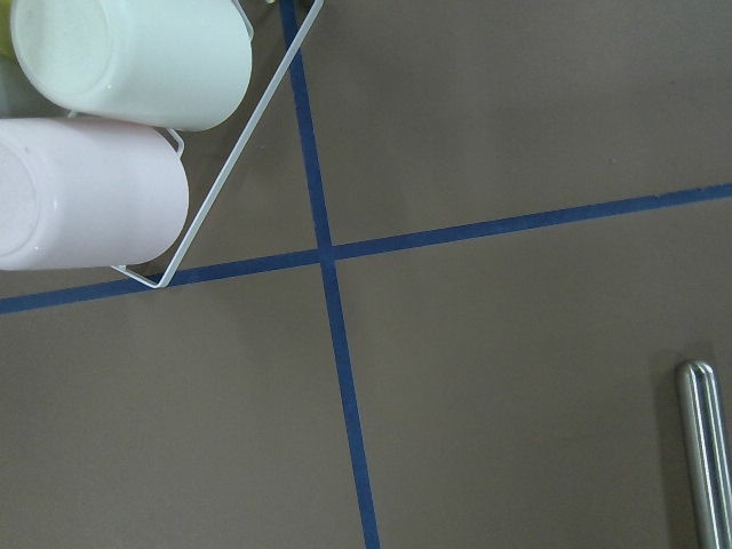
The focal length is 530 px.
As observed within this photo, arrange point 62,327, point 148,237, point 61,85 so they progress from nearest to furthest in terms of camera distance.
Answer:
point 61,85, point 148,237, point 62,327

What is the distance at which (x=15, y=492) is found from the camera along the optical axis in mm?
356

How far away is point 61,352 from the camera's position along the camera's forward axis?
358mm

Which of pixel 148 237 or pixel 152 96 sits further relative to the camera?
pixel 148 237

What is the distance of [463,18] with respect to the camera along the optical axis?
1.201 feet

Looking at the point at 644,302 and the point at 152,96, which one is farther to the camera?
the point at 644,302

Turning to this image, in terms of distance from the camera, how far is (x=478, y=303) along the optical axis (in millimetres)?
367

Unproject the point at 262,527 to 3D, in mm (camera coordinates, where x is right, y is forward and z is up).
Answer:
(-71, 361, -170)

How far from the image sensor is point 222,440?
1.184ft

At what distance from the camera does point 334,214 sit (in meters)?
0.36

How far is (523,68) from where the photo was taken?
36.7 cm

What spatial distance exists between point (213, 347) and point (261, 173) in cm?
12.2

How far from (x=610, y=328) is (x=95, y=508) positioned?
0.37m

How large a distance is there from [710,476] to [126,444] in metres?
0.40

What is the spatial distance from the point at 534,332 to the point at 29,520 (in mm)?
367

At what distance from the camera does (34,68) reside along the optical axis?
0.21 meters

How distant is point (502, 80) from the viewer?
367 mm

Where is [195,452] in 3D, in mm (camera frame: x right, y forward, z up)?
(-116, 360, -118)

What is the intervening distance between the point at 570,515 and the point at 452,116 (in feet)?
0.94

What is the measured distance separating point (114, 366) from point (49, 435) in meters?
0.06

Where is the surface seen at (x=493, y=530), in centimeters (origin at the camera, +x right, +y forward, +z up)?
(8.7, 36.6, -17.4)

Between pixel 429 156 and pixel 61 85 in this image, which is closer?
pixel 61 85

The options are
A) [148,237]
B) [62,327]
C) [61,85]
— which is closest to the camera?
[61,85]
